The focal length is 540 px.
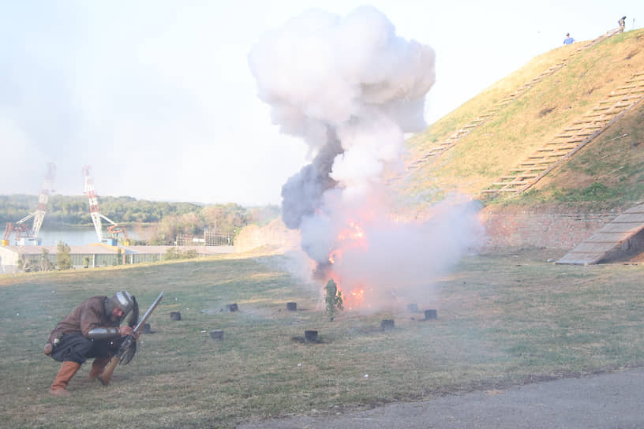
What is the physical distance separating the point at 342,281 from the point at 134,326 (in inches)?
414

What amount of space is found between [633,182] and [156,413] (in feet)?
95.3

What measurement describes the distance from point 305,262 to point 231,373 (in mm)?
13589

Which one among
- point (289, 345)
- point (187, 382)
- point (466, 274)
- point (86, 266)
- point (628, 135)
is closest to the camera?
point (187, 382)

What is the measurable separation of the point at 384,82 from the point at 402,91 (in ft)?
2.92

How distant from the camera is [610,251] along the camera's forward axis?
2300 centimetres

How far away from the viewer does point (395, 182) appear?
23234mm

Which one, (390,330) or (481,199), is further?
(481,199)

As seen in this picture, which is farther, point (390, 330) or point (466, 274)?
point (466, 274)

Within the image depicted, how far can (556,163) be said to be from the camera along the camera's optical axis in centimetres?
3512

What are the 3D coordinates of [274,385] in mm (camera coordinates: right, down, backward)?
(-789, 2823, -8914)

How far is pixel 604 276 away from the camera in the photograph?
1920cm

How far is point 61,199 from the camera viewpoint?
14.3 meters

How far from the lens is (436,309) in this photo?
16484 millimetres

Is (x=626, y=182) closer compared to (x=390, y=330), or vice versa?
(x=390, y=330)

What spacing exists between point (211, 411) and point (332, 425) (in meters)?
1.80

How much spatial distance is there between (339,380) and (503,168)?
3364 cm

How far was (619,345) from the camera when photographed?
10625 millimetres

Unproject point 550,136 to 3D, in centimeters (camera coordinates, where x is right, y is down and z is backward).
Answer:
(1693, -582, -3997)

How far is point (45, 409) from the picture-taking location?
25.7 feet

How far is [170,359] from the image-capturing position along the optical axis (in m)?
11.4

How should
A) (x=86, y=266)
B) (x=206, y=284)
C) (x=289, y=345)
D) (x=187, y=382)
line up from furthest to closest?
(x=86, y=266) → (x=206, y=284) → (x=289, y=345) → (x=187, y=382)

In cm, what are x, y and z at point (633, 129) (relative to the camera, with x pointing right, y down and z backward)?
(1953, -532, -3384)
